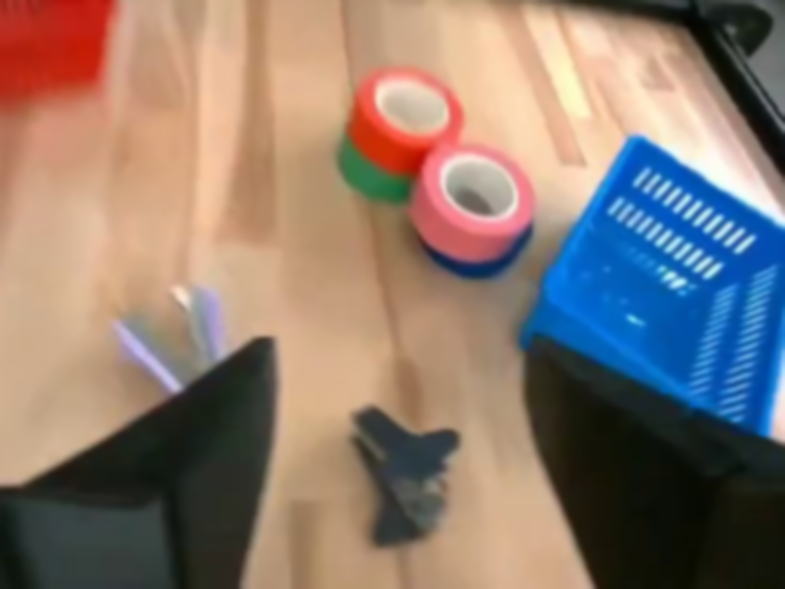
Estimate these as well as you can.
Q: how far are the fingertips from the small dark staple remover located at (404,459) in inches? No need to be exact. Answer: 6
